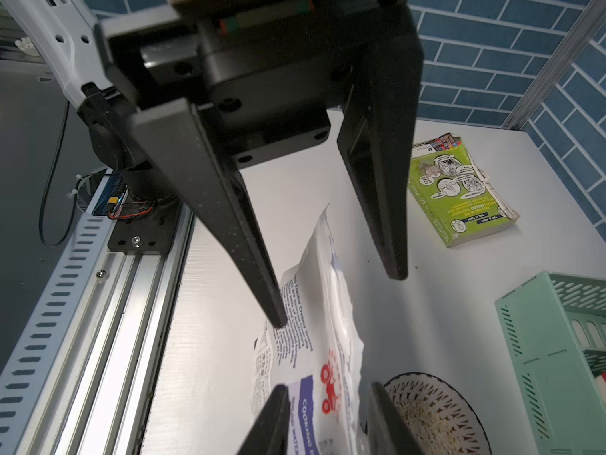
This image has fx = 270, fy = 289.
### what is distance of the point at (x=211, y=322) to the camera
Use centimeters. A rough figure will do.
32 centimeters

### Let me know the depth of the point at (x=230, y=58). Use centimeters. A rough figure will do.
8 centimeters

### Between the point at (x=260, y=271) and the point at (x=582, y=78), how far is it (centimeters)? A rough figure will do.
81 centimeters

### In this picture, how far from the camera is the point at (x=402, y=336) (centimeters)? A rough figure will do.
33 centimeters

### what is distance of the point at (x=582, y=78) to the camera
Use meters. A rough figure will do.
0.54 meters

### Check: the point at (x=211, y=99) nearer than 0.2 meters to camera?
yes

